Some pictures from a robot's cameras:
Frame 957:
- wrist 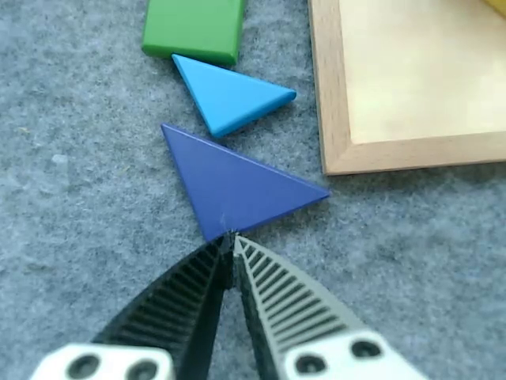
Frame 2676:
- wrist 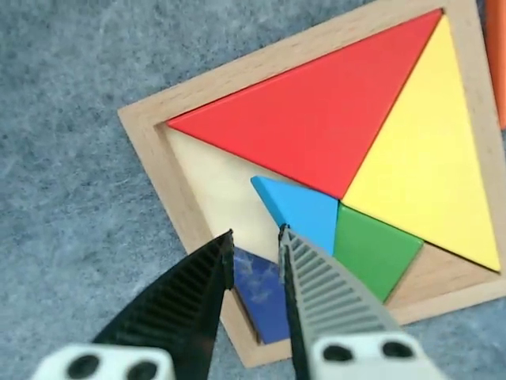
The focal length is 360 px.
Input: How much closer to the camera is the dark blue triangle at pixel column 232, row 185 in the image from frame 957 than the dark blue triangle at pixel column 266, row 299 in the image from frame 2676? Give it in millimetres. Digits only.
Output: 24
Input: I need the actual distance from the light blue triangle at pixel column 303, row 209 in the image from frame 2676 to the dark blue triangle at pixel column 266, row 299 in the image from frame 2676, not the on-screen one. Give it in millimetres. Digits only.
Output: 44
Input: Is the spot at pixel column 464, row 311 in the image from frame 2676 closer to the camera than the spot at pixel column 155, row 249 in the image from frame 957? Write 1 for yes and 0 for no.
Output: 0
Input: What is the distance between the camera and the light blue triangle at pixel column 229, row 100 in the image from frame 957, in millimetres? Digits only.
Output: 127
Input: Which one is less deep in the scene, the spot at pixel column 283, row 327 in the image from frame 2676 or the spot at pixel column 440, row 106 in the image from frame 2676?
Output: spot at pixel column 440, row 106 in the image from frame 2676
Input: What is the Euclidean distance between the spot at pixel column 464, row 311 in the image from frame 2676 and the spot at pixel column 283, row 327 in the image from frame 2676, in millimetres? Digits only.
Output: 78
